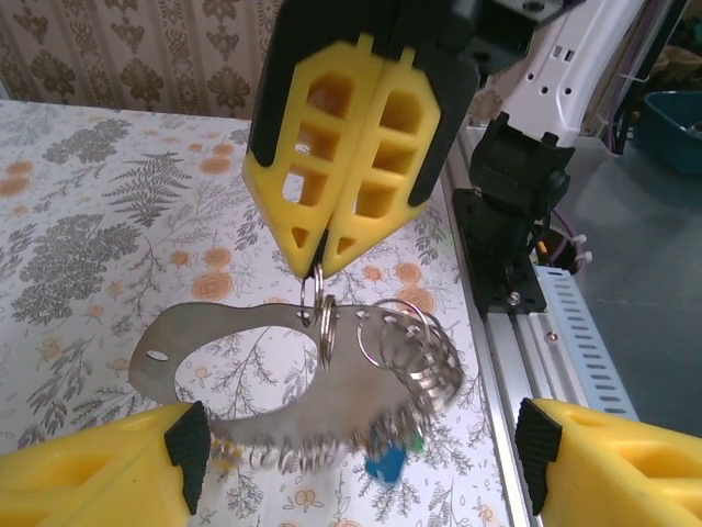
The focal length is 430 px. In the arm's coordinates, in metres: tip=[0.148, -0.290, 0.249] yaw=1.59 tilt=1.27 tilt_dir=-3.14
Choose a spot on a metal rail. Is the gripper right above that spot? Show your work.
Metal rail: pixel (548, 318)
Spot straight below the gripper: below the image
Gap right in the image ≈ 0.204 m
Gap up in the image ≈ 0.229 m
Image right, in the arm's axes = (cos(yaw), sin(yaw)) = (cos(1.59), sin(1.59)) = (-0.019, 1.000)
Image up, in the arm's axes = (-sin(yaw), cos(yaw)) = (-1.000, -0.019)
Move = gap right * image right + gap up * image up = 0.204 * (-0.019, 1.000) + 0.229 * (-1.000, -0.019) = (-0.233, 0.200) m
New position = tip + move = (0.148, -0.290) + (-0.233, 0.200) = (-0.085, -0.090) m
Distance to move = sqrt((-0.233)^2 + 0.200^2) = 0.307 m
Lined up (within 0.02 m)? 0.307 >= 0.02, so no
